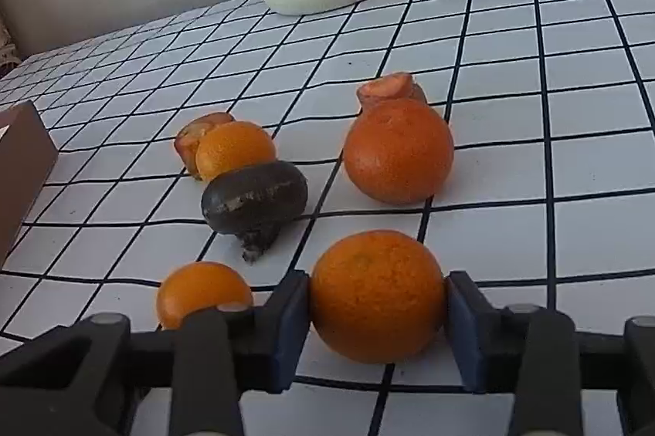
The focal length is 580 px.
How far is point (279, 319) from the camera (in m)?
0.105
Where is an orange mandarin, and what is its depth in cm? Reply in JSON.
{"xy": [378, 295], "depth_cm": 12.2}
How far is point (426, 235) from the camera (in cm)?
20.8
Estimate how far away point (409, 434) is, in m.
0.141
